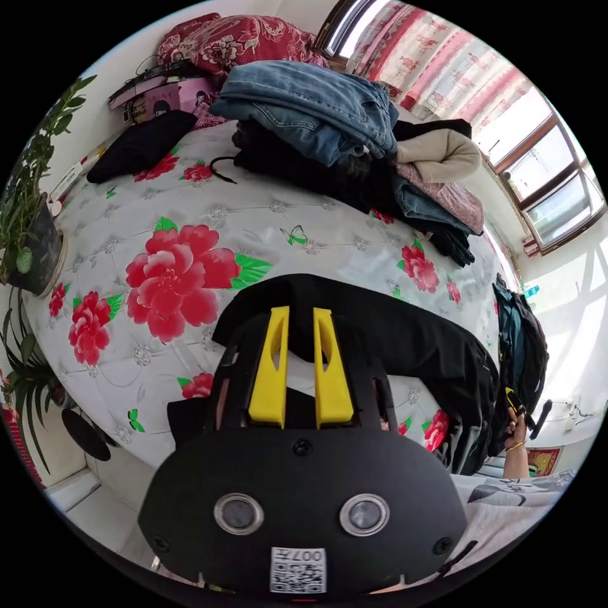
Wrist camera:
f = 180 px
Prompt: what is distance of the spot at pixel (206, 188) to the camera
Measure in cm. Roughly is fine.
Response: Its depth is about 26 centimeters.

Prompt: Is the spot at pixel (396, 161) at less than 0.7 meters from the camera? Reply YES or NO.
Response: YES

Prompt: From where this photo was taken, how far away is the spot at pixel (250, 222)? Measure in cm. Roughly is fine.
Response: Roughly 26 centimeters from the viewpoint.

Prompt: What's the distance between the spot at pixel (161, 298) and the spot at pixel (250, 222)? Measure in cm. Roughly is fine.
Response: Close to 18 centimeters.

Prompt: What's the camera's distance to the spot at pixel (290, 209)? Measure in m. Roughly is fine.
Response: 0.29 meters.

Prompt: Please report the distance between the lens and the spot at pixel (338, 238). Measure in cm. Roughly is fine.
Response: Approximately 30 centimeters.

